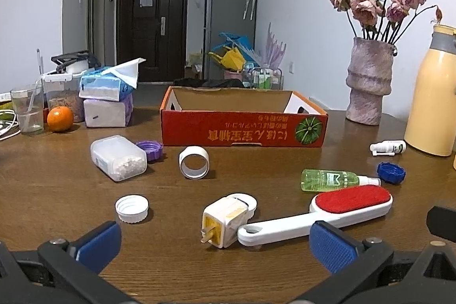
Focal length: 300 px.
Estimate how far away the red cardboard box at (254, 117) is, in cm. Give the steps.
Real size ≈ 32.1 cm
Endpoints: (160, 116), (327, 118)
Apparent size = √((327 - 160)² + (118 - 116)²) = 167 px
Depth = focal length · real size / apparent size = 300 · 32.1 / 167 = 57.7 cm
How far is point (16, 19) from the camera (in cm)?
221.5
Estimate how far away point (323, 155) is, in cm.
54.3
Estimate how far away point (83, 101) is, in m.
0.648
